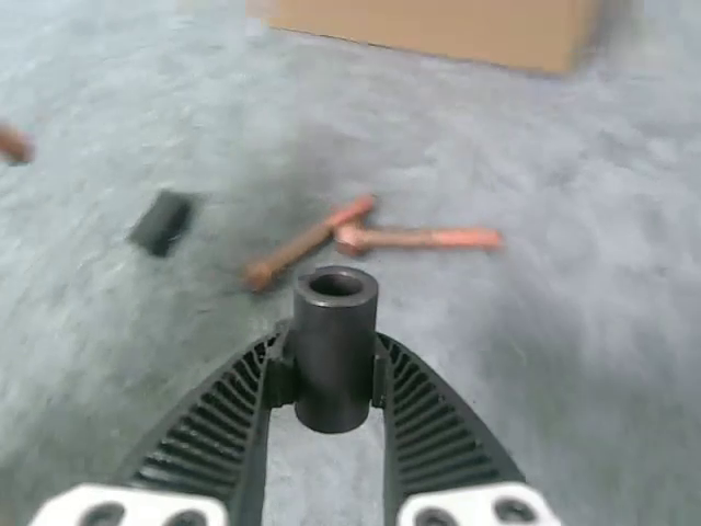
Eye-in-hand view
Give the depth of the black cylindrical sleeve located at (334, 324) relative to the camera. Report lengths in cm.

11

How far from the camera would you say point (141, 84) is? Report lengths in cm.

31

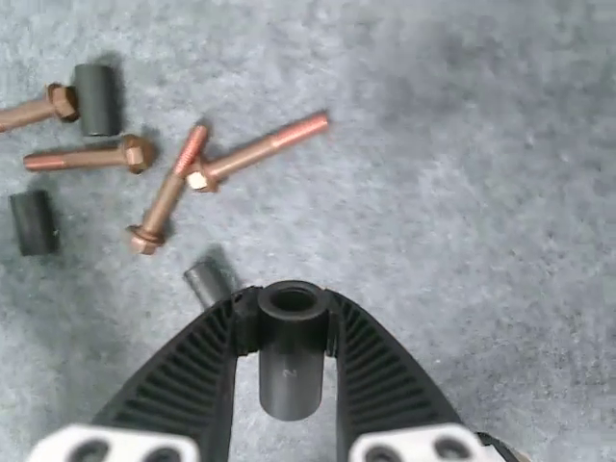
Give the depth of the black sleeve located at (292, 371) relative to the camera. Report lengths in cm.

12

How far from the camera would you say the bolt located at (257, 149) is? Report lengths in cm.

22

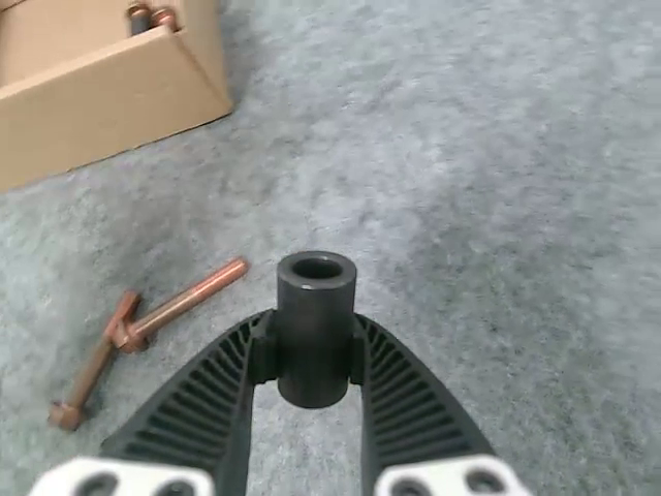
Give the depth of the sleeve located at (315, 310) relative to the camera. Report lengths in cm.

11

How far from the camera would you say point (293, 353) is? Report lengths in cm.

12

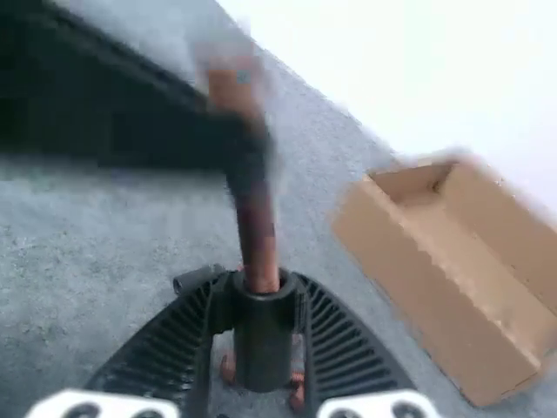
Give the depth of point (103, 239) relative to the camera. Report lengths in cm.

29

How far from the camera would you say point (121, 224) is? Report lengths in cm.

31

